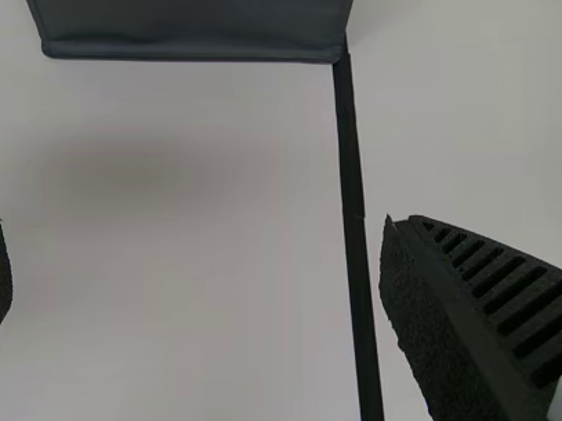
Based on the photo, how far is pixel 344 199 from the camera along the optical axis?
18.91 inches

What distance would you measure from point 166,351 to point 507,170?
33.9 cm

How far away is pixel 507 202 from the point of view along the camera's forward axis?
0.493 metres

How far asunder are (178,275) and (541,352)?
38.1cm

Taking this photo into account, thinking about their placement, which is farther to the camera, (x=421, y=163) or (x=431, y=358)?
(x=421, y=163)

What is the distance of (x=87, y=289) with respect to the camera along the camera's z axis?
0.427 metres

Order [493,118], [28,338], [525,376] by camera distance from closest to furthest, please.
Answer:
1. [525,376]
2. [28,338]
3. [493,118]

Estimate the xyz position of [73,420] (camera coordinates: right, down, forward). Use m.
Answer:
(-0.152, 0.154, 0.387)

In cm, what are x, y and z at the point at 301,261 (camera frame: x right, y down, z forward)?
(1.6, 4.2, 45.3)

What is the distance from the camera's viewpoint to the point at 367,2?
0.577 meters

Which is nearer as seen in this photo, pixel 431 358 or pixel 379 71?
pixel 431 358

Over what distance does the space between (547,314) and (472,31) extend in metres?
0.550

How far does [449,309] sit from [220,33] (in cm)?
46.6

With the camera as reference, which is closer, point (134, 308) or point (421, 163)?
point (134, 308)

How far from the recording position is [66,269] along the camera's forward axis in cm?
43.1

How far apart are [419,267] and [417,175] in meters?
0.410

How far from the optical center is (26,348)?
403 millimetres

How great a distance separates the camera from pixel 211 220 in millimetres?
461

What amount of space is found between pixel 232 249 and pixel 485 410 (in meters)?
0.383

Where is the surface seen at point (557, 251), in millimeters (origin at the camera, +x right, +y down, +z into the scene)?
(233, 35, 478)

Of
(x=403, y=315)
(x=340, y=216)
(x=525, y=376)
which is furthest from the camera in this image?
(x=340, y=216)

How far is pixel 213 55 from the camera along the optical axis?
52.0 cm

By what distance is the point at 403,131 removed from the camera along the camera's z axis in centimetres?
51.3
